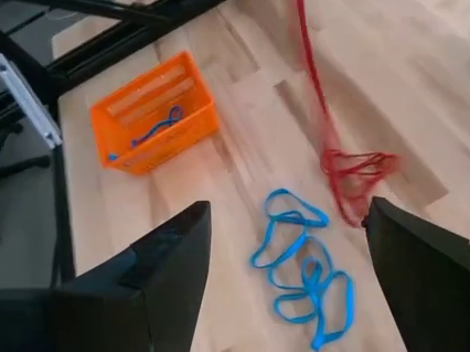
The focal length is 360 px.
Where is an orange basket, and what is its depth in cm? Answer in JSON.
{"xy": [153, 115], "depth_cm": 50.1}
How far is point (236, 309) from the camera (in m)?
0.347
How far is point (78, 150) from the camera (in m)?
0.525
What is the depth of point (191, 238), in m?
0.082
